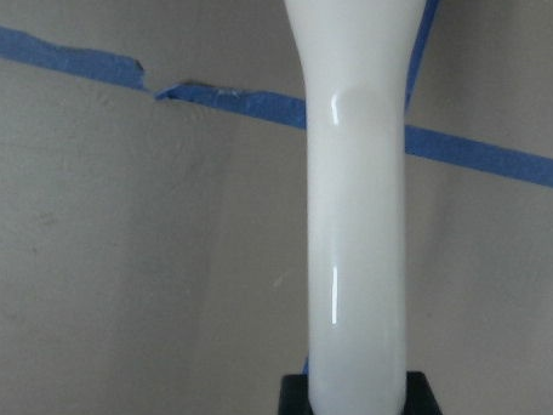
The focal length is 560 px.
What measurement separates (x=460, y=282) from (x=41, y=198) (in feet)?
0.511

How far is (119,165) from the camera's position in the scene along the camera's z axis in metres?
0.200

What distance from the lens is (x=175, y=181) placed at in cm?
20.1

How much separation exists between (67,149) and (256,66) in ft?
0.237

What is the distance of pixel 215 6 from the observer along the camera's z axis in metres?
0.180

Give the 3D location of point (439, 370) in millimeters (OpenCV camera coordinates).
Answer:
(65, 65, 222)

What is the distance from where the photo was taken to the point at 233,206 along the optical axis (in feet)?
0.666

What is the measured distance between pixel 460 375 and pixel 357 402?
0.108 m

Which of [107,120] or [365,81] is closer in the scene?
[365,81]

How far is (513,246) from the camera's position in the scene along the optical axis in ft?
0.661

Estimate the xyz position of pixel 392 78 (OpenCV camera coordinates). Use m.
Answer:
(0.026, -0.029, 0.125)

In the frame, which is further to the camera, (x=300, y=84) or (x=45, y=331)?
(x=45, y=331)

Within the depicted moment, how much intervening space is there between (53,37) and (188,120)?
5.0 centimetres

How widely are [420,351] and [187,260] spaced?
97 mm

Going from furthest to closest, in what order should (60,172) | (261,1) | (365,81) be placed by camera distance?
1. (60,172)
2. (261,1)
3. (365,81)

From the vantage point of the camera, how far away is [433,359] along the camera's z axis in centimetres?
22.0

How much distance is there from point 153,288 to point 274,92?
0.287ft

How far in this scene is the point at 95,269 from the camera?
21.5 centimetres

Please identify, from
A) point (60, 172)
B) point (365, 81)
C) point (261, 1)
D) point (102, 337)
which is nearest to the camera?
point (365, 81)

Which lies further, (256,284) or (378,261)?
(256,284)

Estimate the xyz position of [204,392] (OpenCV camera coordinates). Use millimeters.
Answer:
(-29, 75, 232)

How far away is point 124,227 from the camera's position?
8.21 inches

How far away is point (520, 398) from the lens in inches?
8.83
